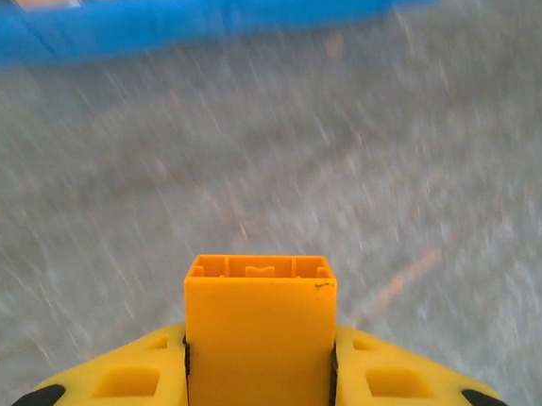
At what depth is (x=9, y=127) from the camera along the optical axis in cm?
23.9

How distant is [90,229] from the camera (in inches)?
9.19

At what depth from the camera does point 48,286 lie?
224mm

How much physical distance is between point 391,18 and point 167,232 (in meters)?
0.23

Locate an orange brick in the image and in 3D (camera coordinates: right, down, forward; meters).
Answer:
(261, 337), at (-0.002, 0.029, 0.078)

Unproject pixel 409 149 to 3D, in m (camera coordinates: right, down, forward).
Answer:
(0.100, -0.039, 0.274)

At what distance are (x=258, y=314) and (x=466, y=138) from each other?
0.861 ft

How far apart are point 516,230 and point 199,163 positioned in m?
0.23

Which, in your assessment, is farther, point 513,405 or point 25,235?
point 513,405

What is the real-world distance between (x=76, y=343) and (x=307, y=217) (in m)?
0.17

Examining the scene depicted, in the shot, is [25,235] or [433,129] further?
[433,129]

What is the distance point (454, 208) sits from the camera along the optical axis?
270 millimetres

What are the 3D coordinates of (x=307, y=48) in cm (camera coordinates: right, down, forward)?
(2.7, -11.5, 27.9)

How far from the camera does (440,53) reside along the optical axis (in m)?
0.29

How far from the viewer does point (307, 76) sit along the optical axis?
0.27 meters

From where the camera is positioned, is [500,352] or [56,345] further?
[500,352]

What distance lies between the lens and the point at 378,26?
29.0cm

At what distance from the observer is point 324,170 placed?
0.860 ft
